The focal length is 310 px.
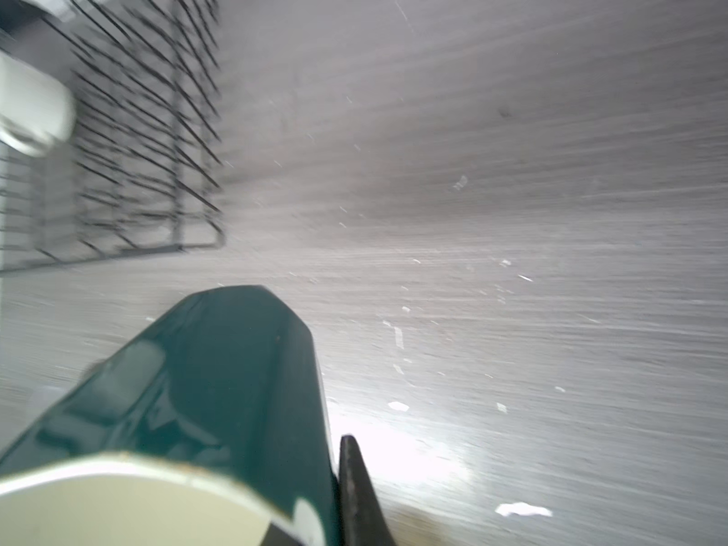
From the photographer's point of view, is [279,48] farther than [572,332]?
Yes

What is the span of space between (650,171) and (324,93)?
0.276 m

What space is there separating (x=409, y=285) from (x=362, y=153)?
0.129 meters

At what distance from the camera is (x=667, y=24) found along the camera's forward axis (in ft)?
0.798

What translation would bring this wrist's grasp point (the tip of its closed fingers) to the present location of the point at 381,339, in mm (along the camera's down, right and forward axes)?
(6, 20, 194)

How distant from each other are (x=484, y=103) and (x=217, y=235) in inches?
11.77

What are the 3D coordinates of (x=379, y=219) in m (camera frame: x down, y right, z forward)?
(-0.047, 0.013, 0.294)

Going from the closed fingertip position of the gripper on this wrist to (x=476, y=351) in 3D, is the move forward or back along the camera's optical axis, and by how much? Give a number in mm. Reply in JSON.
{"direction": "forward", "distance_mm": 171}

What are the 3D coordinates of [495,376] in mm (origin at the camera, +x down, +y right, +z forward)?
(78, 105, 260)

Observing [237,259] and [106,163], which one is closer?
[237,259]

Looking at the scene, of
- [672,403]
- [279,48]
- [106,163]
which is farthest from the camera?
[106,163]

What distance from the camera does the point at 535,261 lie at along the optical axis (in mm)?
257

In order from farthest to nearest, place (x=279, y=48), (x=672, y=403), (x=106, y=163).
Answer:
(x=106, y=163), (x=279, y=48), (x=672, y=403)

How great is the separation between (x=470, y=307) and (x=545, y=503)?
145mm

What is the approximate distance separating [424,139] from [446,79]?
1.99 inches

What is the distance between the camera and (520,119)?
26.5cm

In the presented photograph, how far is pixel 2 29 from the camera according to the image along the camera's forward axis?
1.612 feet

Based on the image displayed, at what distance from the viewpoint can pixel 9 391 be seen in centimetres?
46.3

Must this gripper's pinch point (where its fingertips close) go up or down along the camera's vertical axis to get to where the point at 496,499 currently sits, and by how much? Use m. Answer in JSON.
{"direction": "down", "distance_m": 0.116}

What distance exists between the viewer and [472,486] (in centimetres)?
26.1

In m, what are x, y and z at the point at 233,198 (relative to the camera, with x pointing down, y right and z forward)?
(-0.081, -0.153, 0.342)

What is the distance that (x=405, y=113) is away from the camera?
0.292 metres

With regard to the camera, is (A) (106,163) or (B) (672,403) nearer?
(B) (672,403)

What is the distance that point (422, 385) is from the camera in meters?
0.276

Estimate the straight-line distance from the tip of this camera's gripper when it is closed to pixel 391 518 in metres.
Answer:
0.241

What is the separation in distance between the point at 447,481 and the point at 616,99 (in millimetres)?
305

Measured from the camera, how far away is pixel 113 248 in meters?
0.390
